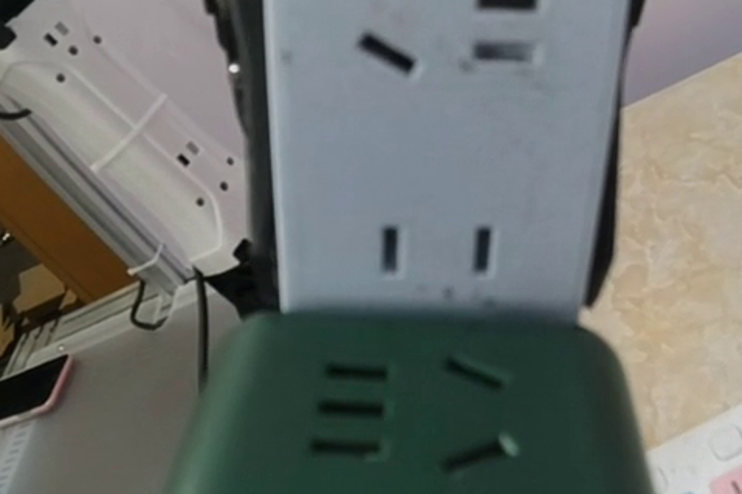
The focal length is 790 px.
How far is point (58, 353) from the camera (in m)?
0.878
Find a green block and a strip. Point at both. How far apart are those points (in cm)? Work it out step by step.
Green block: at (412, 432), depth ~ 8.5 cm
Strip: at (443, 30), depth ~ 9.3 cm
Difference in the image plane ~ 4.6 cm
Depth difference = 9.3 - 8.5 = 0.8 cm
Distance = sqrt(difference in the image plane**2 + depth difference**2) = sqrt(4.6**2 + 0.8**2) = 4.7 cm
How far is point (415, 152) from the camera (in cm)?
10.0
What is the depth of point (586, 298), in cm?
11.2
